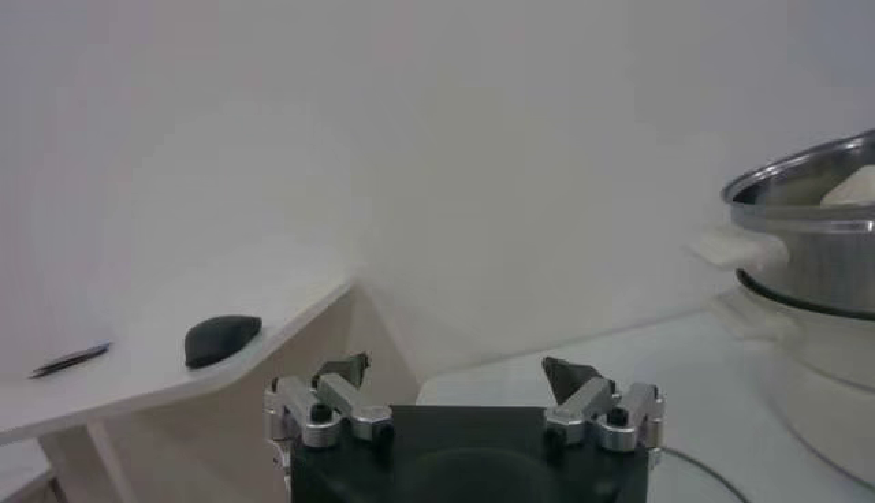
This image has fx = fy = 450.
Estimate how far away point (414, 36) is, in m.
0.63
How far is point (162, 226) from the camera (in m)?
0.78
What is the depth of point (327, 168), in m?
0.70
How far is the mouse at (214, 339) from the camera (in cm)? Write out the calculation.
Actual size: about 8.4 cm
Opposite edges: (185, 349), (261, 324)
Size in pixels = sqrt((261 - 185)^2 + (349 - 324)^2) = 80 px
Distance from the camera = focal length * actual size / size in pixels = 450 * 8.4 / 80 = 47.2 cm
